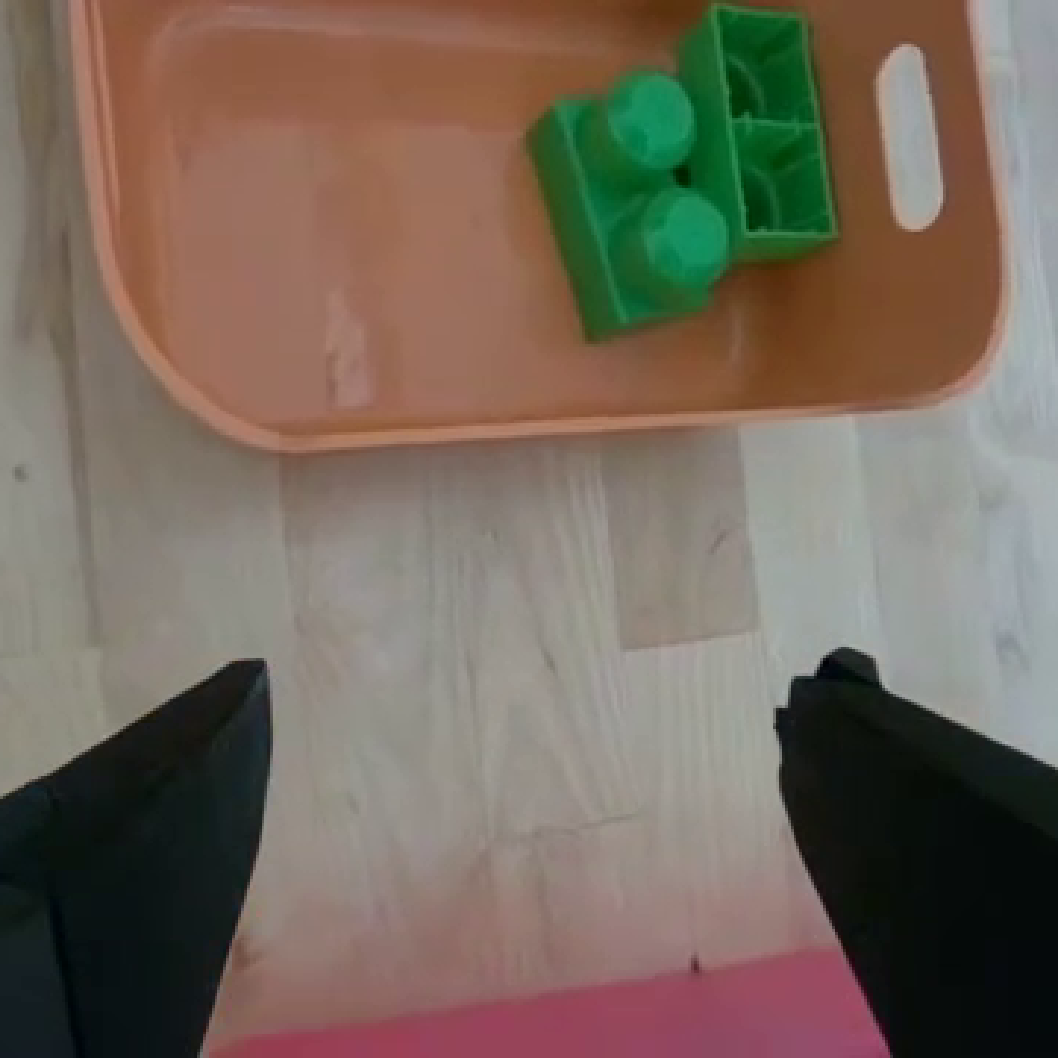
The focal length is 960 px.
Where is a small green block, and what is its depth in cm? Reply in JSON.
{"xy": [639, 230], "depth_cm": 24.1}
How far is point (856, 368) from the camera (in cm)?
24.2
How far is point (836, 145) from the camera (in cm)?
25.6
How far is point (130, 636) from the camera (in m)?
0.23
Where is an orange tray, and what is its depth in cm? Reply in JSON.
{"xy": [333, 268], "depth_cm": 24.8}
